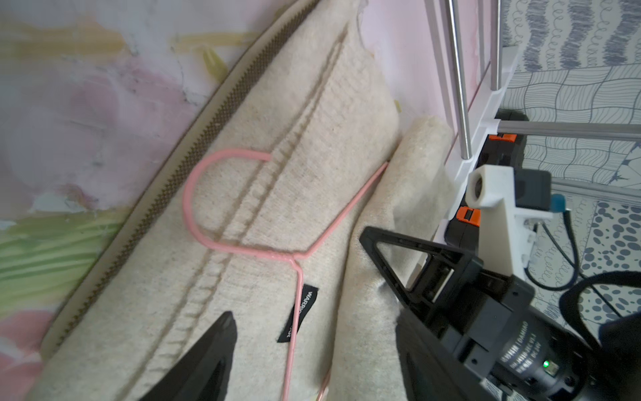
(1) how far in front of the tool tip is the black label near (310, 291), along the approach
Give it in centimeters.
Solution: 7.8 cm
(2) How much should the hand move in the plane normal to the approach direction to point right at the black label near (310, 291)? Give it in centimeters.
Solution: 0.5 cm left; 7.1 cm down
